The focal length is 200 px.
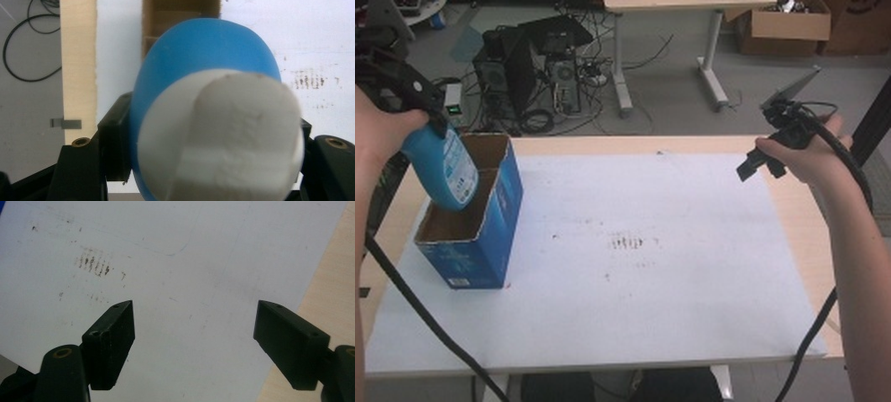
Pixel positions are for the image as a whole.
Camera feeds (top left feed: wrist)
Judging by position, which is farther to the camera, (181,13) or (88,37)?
(88,37)

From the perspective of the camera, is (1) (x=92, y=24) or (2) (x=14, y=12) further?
(2) (x=14, y=12)

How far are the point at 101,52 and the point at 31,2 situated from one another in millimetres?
982

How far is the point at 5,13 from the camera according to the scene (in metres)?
1.029

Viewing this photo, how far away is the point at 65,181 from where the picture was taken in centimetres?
5.7

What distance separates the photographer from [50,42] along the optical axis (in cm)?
104.3

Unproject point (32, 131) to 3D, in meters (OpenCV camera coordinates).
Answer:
(-0.802, 0.172, 1.062)

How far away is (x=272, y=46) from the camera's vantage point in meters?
0.413

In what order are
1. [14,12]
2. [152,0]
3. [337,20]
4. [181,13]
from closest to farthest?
[152,0], [181,13], [337,20], [14,12]

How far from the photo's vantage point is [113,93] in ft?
1.365

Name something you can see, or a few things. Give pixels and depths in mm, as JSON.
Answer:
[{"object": "white cap", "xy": [234, 138], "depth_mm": 59}]

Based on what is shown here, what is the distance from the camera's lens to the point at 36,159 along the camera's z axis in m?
1.072

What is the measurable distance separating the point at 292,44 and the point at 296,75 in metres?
0.067

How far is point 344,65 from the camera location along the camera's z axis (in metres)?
0.419

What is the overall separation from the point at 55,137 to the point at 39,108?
18.8 cm

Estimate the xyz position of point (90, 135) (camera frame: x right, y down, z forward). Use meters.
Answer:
(-0.195, 0.080, 0.434)

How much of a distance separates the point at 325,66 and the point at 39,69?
49.21 inches

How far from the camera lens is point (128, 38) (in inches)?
16.14
